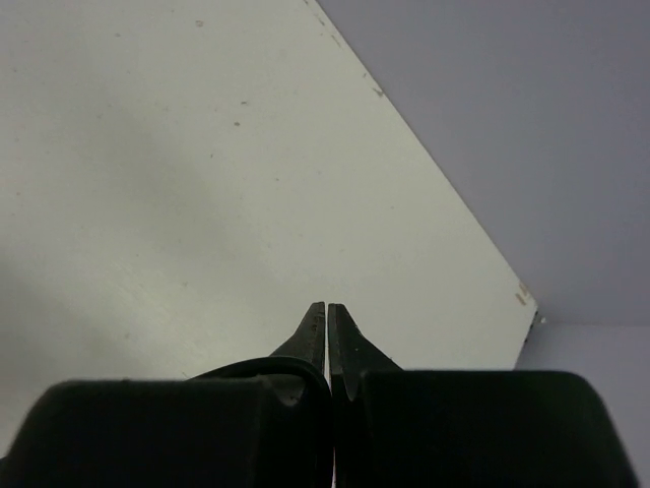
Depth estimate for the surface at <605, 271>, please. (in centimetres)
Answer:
54.8 cm
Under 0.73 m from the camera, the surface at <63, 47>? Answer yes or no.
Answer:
yes
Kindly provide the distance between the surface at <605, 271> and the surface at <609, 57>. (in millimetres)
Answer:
302 mm
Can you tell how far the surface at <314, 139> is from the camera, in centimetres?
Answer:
46.8 cm
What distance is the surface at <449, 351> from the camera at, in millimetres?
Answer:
547 mm
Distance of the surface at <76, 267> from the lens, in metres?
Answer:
0.322 m
